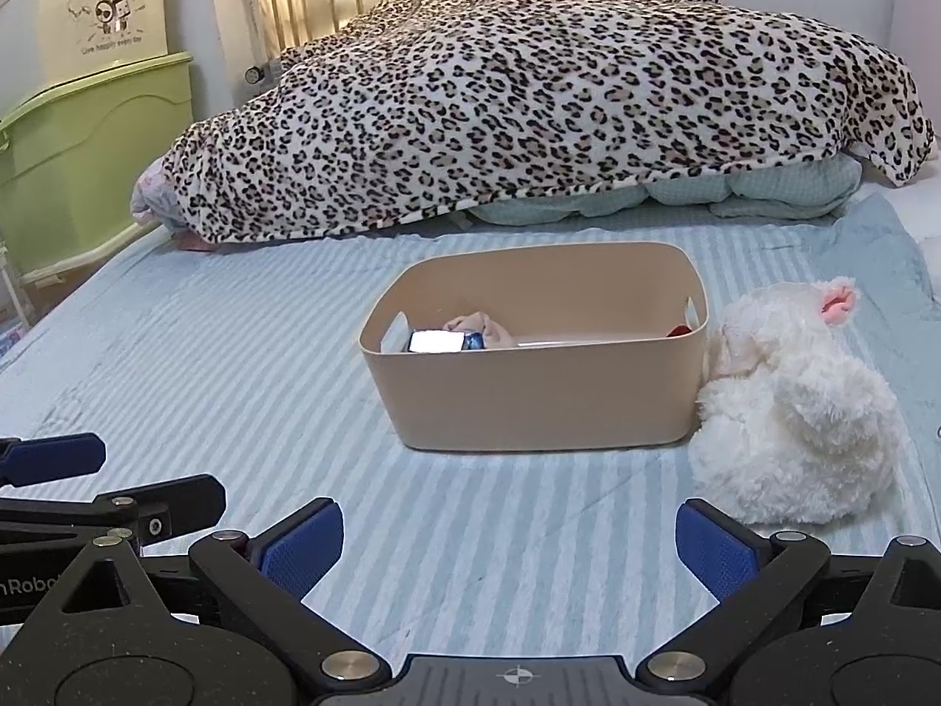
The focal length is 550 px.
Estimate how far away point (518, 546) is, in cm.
40.0
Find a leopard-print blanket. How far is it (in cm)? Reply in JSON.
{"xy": [543, 95], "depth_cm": 76.8}
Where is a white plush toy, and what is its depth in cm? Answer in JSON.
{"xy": [794, 414], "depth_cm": 33.3}
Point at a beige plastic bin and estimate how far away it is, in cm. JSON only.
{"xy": [535, 391], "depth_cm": 43.3}
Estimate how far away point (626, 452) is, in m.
0.466
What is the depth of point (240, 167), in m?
0.912
